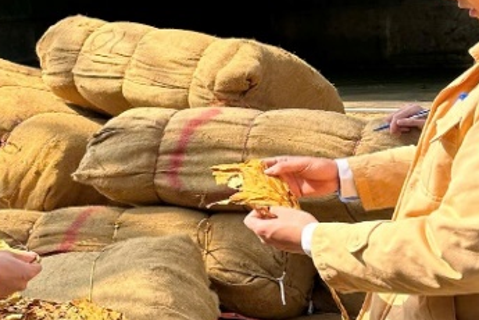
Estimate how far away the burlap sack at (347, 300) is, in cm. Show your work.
Edge pixels: (312, 288), (361, 308)
Actual size ≈ 18.8 cm
Apparent size = √((361 - 312)² + (308 - 288)²) = 53 px
Focal length ≈ 1100 px
Distance = focal length × actual size / apparent size = 1100 × 18.8 / 53 = 390.2 cm
